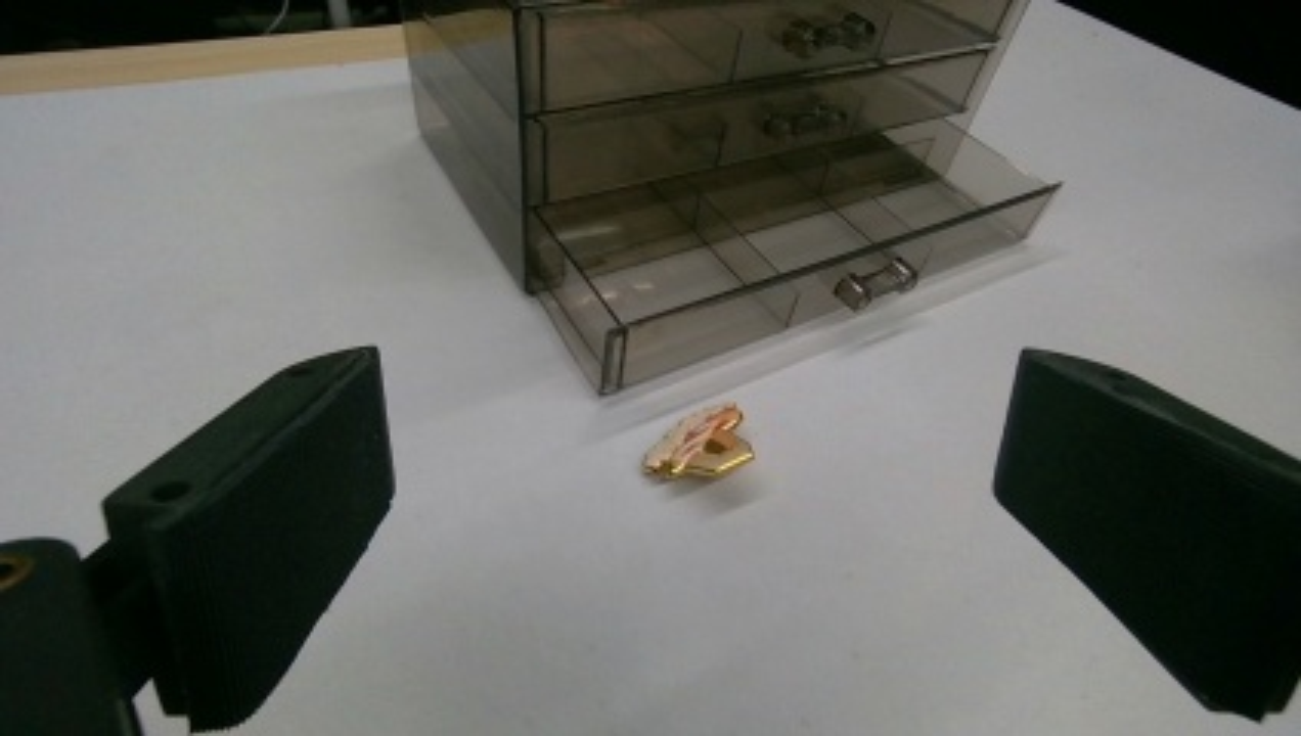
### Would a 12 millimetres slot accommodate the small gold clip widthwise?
No.

